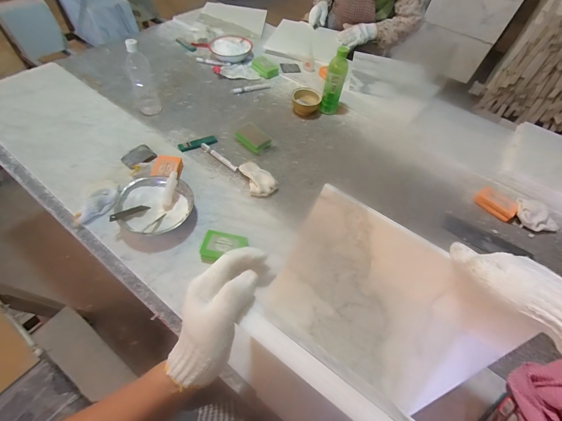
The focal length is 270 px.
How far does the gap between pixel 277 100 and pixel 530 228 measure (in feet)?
2.71

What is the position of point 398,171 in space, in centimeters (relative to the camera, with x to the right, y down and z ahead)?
(36.1, -11.9, 83.7)

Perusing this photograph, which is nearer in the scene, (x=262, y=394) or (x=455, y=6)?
(x=262, y=394)

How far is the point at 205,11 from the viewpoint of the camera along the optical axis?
3.916 ft

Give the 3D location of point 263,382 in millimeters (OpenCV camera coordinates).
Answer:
(-32, 310, 492)

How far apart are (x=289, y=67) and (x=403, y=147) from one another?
21.21 inches

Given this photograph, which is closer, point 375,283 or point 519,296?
point 519,296

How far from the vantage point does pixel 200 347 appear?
0.800 ft

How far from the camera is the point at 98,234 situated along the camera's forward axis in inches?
23.97

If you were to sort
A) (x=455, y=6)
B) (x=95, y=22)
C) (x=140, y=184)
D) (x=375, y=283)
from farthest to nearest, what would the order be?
(x=455, y=6) → (x=95, y=22) → (x=140, y=184) → (x=375, y=283)

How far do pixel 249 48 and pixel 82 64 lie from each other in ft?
1.89

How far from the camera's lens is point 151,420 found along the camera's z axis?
0.836 ft

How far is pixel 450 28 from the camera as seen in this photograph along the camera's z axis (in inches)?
85.40

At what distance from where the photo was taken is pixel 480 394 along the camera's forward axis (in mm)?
496

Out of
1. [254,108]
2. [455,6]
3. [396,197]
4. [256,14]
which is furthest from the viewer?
[455,6]

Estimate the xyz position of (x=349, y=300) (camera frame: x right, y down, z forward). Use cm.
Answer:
(10.8, 14.3, 43.5)

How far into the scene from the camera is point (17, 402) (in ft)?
1.75

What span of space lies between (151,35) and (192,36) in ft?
0.53

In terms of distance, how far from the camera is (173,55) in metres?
1.02

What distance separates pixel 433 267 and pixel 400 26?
1249 millimetres

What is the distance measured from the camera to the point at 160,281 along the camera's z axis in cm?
57.6

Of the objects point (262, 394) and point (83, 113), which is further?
point (83, 113)

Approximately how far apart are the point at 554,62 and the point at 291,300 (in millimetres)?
2599
